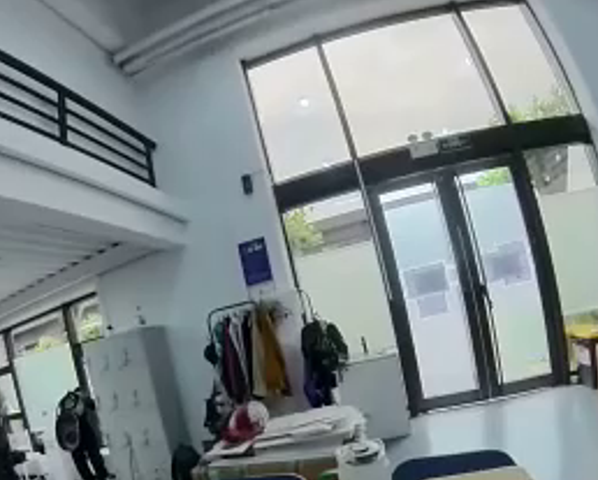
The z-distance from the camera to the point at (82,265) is 395.6 cm.
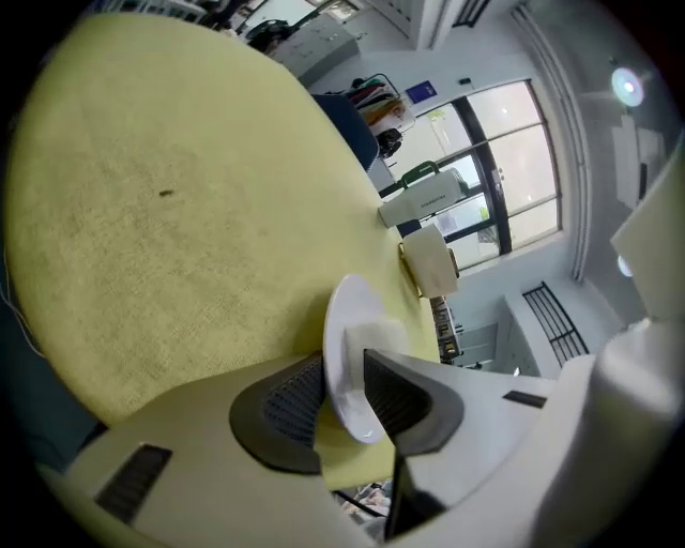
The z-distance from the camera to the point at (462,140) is 210.5 cm.
